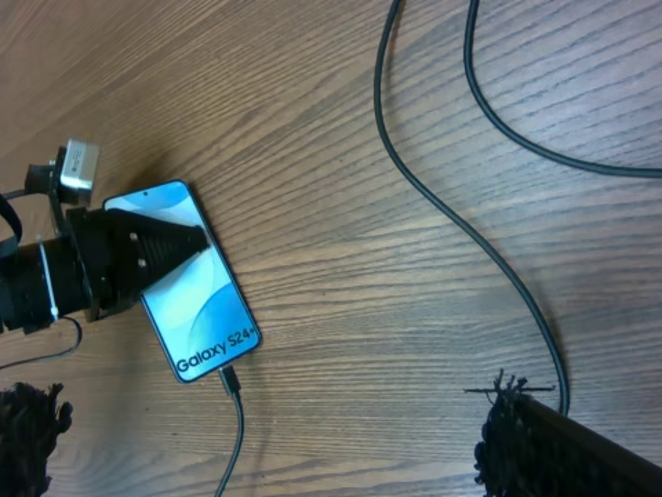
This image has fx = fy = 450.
The lateral offset of the phone from the gripper fingertips is 0.068 m left.
Measured along the approach axis, the fingertips are short of the phone by 0.242 m.
